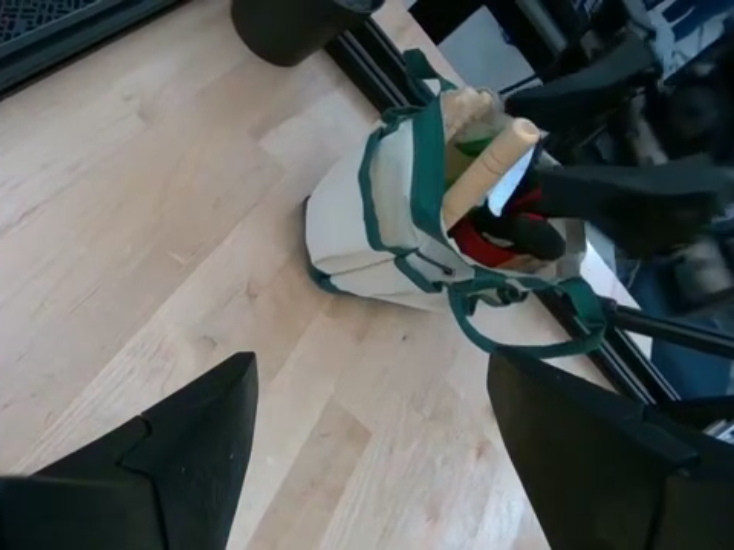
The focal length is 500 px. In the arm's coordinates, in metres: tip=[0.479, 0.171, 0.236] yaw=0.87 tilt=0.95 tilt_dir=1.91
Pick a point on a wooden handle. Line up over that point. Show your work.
Wooden handle: pixel (516, 139)
Going straight down, the gripper lands at: (110, 451)
Offset right in the image ≈ 0.120 m
Offset up in the image ≈ 0.138 m
Image right, in the arm's axes = (cos(yaw), sin(yaw)) = (cos(0.87), sin(0.87)) = (0.645, 0.764)
Image up, in the arm's axes = (-sin(yaw), cos(yaw)) = (-0.764, 0.645)
Move = offset right * image right + offset up * image up = 0.120 * (0.645, 0.764) + 0.138 * (-0.764, 0.645) = (-0.028, 0.181) m
New position = tip + move = (0.479, 0.171) + (-0.028, 0.181) = (0.451, 0.352) m
Distance to move = sqrt((-0.028)^2 + 0.181^2) = 0.183 m
Already lined up (within 0.02 m)? 0.183 >= 0.02, so no
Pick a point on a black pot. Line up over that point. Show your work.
Black pot: pixel (285, 28)
Going straight down, the gripper lands at: (110, 451)
Offset right in the image ≈ 0.066 m
Offset up in the image ≈ 0.332 m
Image right, in the arm's axes = (cos(yaw), sin(yaw)) = (cos(0.87), sin(0.87)) = (0.645, 0.764)
Image up, in the arm's axes = (-sin(yaw), cos(yaw)) = (-0.764, 0.645)
Move = offset right * image right + offset up * image up = 0.066 * (0.645, 0.764) + 0.332 * (-0.764, 0.645) = (-0.211, 0.265) m
New position = tip + move = (0.479, 0.171) + (-0.211, 0.265) = (0.268, 0.436) m
Distance to move = sqrt((-0.211)^2 + 0.265^2) = 0.339 m
Already lined up (within 0.02 m)? 0.339 >= 0.02, so no
